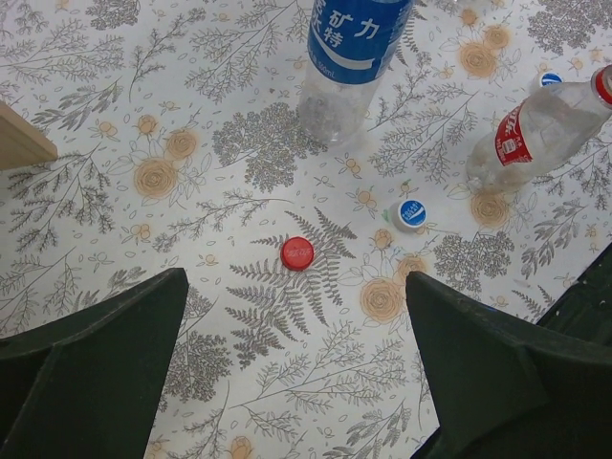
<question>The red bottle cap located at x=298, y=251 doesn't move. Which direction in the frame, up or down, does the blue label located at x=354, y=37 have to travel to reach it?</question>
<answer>Down.</answer>
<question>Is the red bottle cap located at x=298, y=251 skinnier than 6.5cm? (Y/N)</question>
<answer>Y.</answer>
